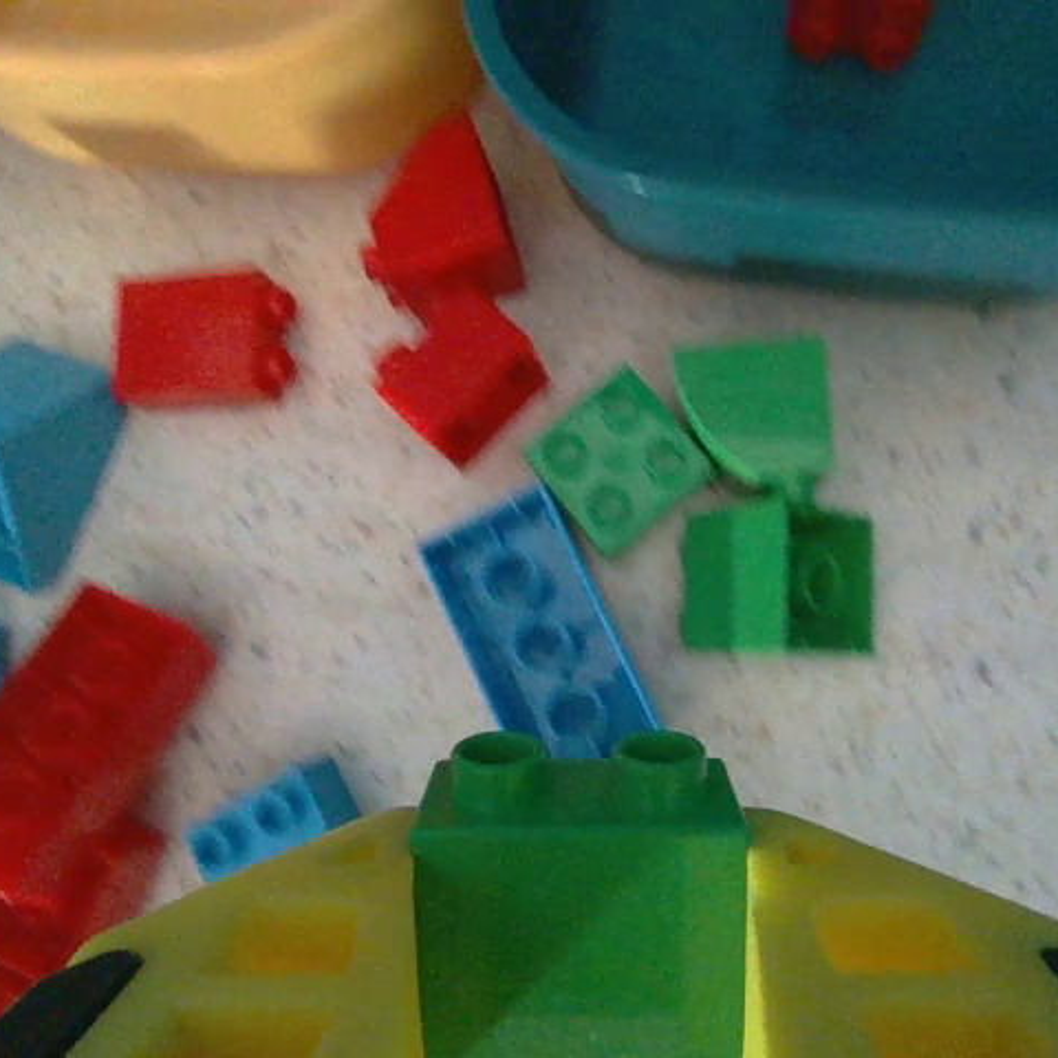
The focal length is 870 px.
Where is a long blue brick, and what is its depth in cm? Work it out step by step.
Pixel: (547, 651)
Endpoints: (472, 667), (603, 605)
Apparent size = sqrt((603 - 472)^2 + (667 - 605)^2) = 145 px
Real size: about 3.2 cm
Depth = focal length * real size / apparent size = 870 * 3.2 / 145 = 19.2 cm
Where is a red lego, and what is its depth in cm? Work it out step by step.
Pixel: (199, 336)
Endpoints: (117, 344), (282, 334)
Apparent size = sqrt((282 - 117)^2 + (344 - 334)^2) = 165 px
Real size: about 4.1 cm
Depth = focal length * real size / apparent size = 870 * 4.1 / 165 = 21.6 cm
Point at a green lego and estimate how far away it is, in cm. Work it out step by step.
Pixel: (576, 882)
Endpoints: (415, 894), (746, 894)
Apparent size = 746 - 415 = 331 px
Real size: about 3.0 cm
Depth = focal length * real size / apparent size = 870 * 3.0 / 331 = 7.9 cm
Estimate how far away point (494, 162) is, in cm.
22.3
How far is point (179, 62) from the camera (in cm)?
16.3
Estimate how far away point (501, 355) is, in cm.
18.5
